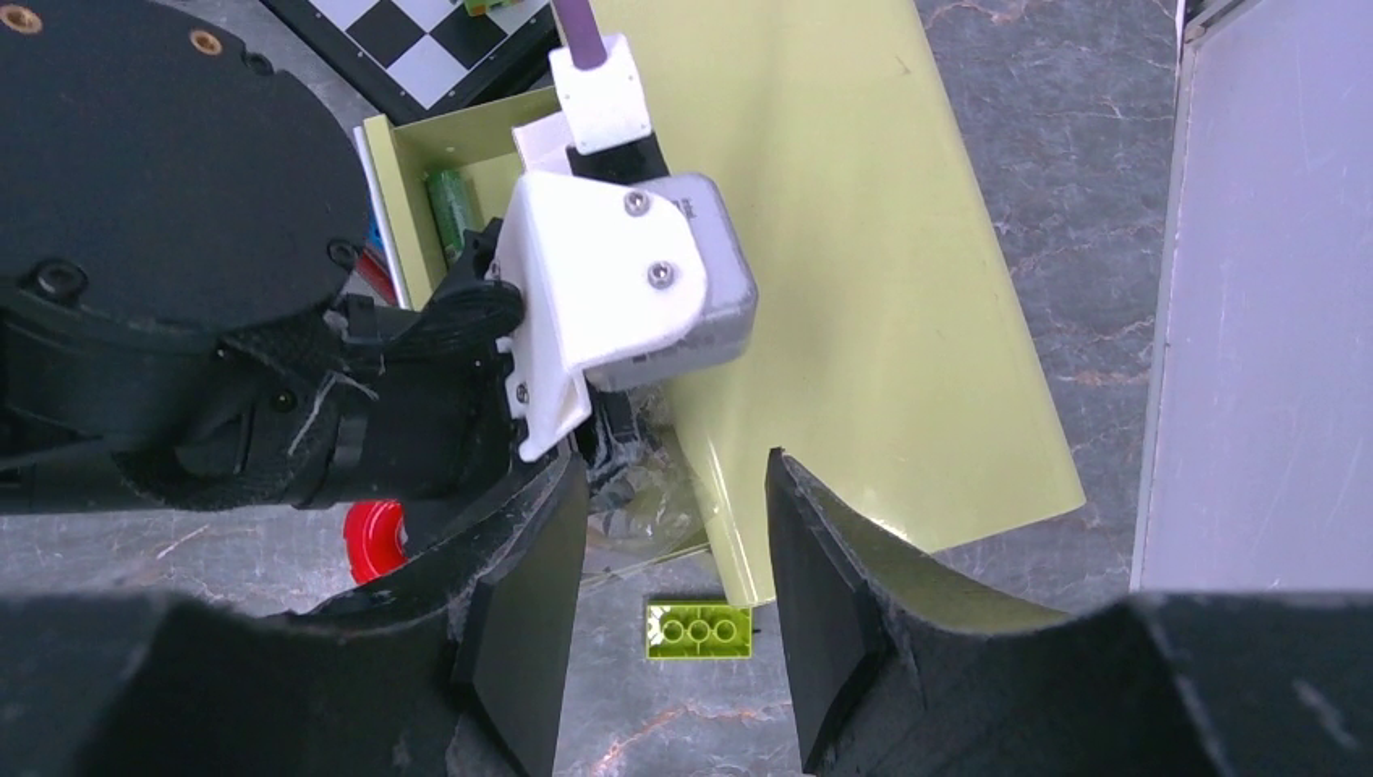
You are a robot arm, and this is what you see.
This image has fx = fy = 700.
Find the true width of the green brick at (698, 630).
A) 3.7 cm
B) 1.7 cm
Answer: A) 3.7 cm
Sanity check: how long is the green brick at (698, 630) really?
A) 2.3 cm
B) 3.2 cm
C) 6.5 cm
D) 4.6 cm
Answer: C) 6.5 cm
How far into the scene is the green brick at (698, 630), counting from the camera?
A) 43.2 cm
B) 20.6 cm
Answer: A) 43.2 cm
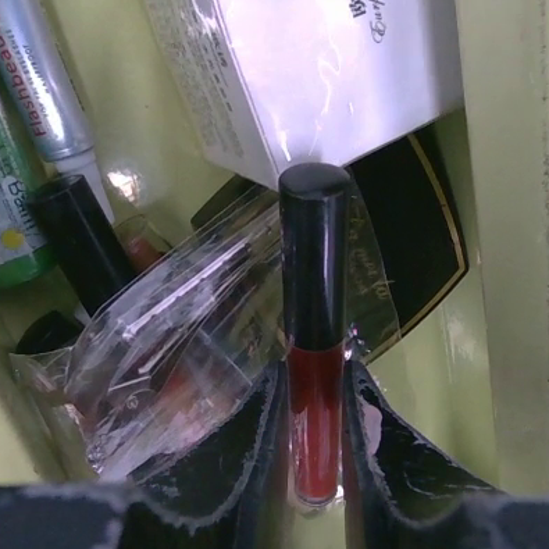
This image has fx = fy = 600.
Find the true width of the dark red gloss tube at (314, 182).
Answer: 1.2 cm
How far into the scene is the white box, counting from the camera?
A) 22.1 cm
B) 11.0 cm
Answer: B) 11.0 cm
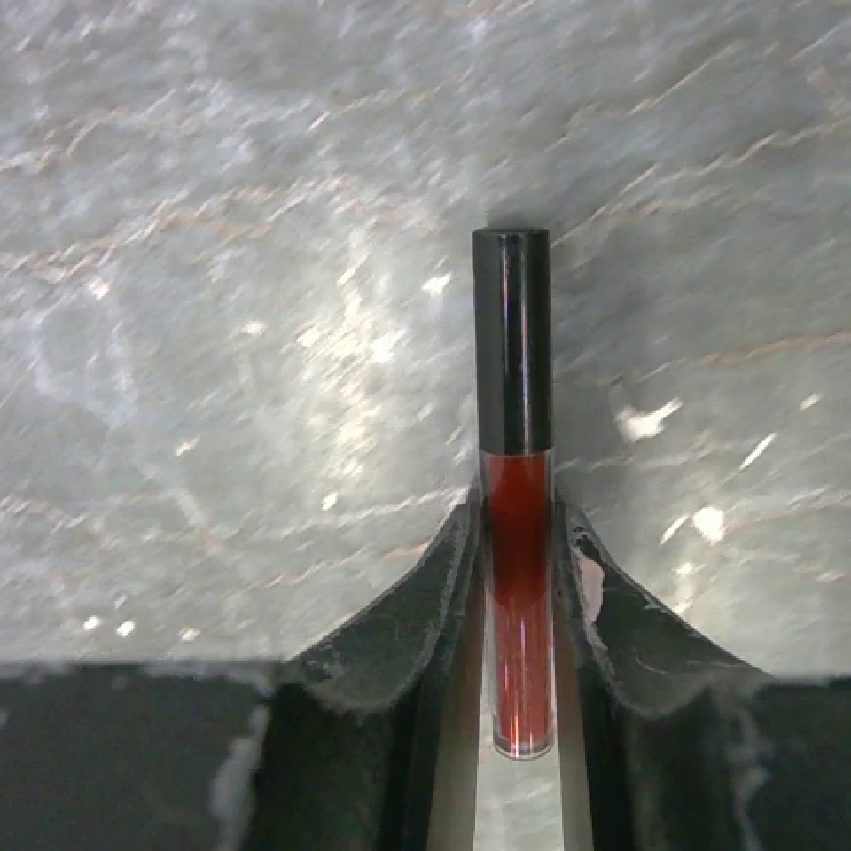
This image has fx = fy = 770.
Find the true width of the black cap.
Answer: 1.3 cm
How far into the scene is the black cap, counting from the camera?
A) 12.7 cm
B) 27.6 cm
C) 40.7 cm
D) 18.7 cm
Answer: A) 12.7 cm
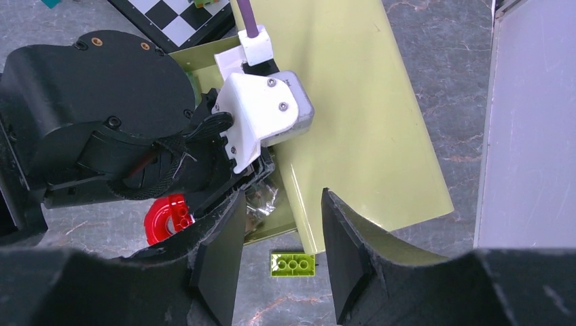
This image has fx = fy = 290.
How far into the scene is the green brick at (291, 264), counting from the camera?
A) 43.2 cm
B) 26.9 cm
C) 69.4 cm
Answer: A) 43.2 cm
